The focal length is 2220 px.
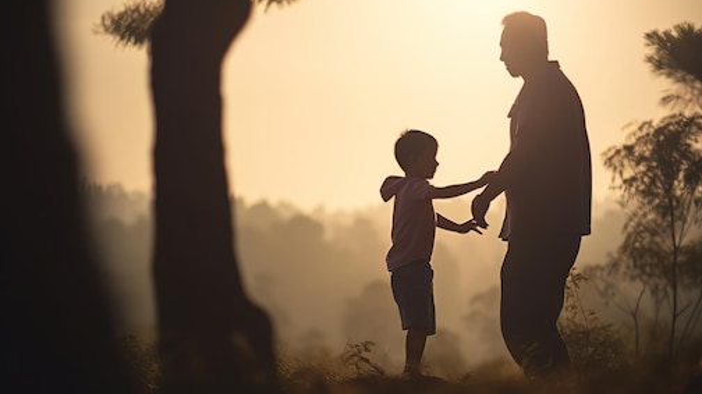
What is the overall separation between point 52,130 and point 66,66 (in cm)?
51

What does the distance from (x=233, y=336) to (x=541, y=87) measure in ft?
10.9

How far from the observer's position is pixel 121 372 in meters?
12.4

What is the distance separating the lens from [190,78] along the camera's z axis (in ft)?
54.7

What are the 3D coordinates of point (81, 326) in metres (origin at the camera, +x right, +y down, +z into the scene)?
(-1.57, 0.75, 12.95)

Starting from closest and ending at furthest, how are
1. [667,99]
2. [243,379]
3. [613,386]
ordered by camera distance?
[613,386]
[243,379]
[667,99]

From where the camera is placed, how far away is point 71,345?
12641 millimetres

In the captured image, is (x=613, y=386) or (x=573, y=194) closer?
(x=613, y=386)

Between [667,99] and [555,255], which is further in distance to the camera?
[667,99]

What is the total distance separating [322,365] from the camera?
15.4 meters

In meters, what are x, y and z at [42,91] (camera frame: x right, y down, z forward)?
(-1.88, -0.64, 13.53)

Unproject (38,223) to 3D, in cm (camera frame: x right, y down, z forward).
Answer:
(-185, 16, 1316)

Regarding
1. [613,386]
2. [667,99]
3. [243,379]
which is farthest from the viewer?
[667,99]

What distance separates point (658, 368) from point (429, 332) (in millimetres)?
4225

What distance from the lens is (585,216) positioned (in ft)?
43.6

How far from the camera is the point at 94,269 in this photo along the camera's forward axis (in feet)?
43.9

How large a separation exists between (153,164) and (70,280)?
3.95 metres

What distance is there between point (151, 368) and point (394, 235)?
2093mm

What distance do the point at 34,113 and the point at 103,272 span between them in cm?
105

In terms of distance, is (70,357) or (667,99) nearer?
(70,357)

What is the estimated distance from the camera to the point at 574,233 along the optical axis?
43.4 ft

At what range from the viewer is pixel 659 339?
41.6ft

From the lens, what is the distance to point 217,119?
54.9 ft
